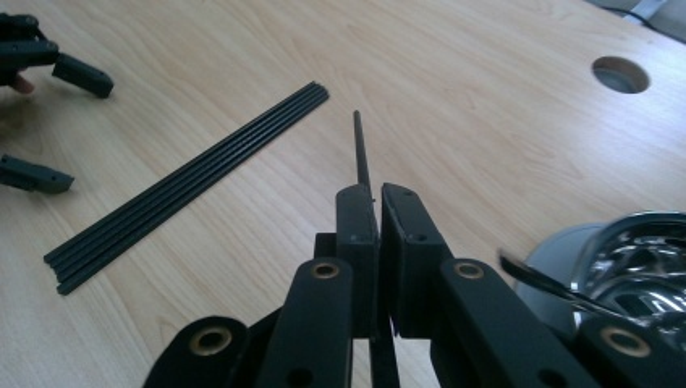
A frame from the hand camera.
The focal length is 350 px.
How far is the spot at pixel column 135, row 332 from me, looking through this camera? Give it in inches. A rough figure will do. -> 8 inches.
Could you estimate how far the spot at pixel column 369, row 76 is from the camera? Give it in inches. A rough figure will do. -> 13 inches.
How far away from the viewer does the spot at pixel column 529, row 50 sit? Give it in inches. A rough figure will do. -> 13 inches.
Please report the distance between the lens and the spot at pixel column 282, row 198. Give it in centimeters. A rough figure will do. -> 26 centimeters.
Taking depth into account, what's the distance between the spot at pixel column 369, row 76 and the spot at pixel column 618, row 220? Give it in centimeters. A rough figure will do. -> 22 centimeters.
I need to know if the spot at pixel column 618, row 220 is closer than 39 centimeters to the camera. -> Yes.
